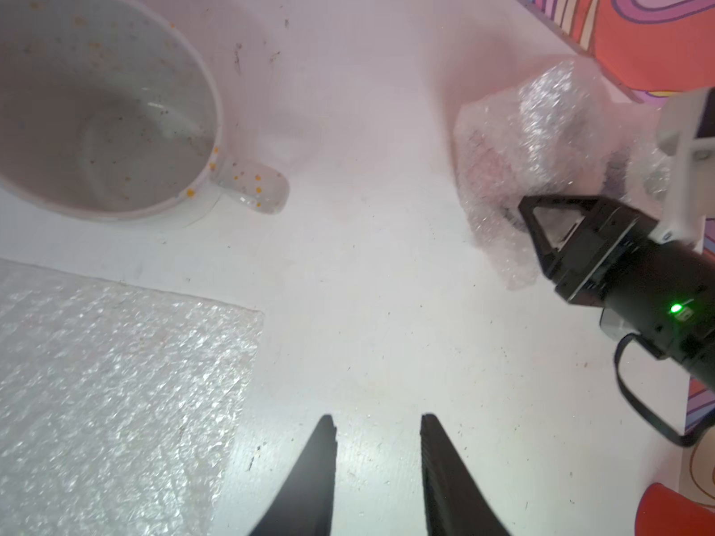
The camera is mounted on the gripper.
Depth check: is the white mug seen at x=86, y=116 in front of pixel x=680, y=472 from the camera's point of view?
Yep
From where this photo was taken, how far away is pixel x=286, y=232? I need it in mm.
Approx. 242 mm
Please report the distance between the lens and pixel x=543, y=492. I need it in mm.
Approx. 360 mm
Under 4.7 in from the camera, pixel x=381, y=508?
Nope
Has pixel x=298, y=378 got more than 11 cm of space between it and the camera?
Yep
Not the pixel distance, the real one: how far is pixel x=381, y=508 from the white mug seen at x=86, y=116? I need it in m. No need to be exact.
Approx. 0.36 m
